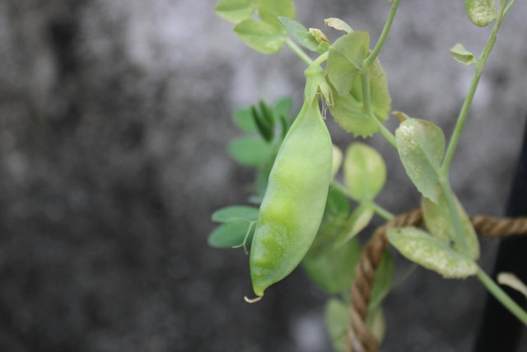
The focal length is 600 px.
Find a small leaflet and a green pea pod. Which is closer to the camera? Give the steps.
Small leaflet: at (431, 252), depth ≈ 23.1 cm
Green pea pod: at (291, 199), depth ≈ 19.3 cm
Depths: 19.3 < 23.1
Closer to the camera: green pea pod
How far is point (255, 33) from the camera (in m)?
0.24
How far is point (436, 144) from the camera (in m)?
0.22
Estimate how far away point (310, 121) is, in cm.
19.6
